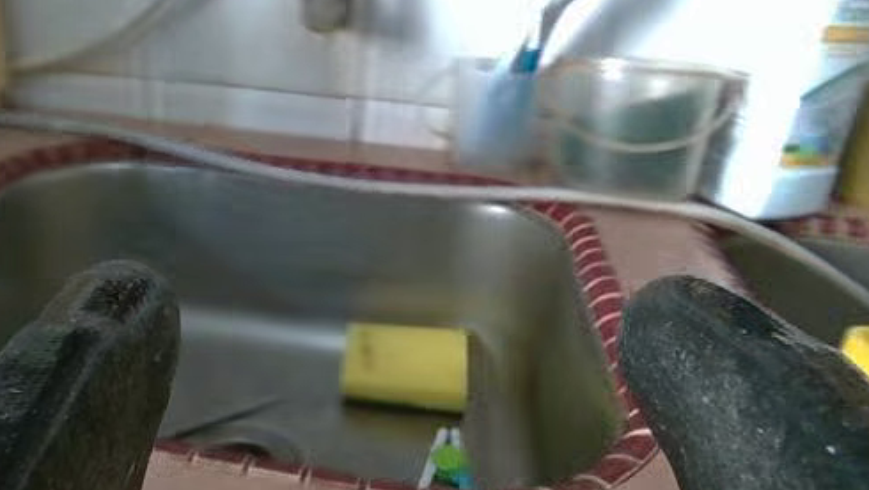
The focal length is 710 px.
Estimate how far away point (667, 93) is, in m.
0.454
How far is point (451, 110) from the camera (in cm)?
55.3
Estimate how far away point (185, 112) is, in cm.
63.3
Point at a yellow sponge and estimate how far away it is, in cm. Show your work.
Location: (410, 366)
Endpoints: (343, 363), (467, 371)
Size in the image = sqrt((467 - 343)^2 + (371 - 363)^2) = 124 px
Actual size ≈ 9.3 cm
Distance from the camera = focal length * actual size / size in the image = 710 * 9.3 / 124 = 53.3 cm
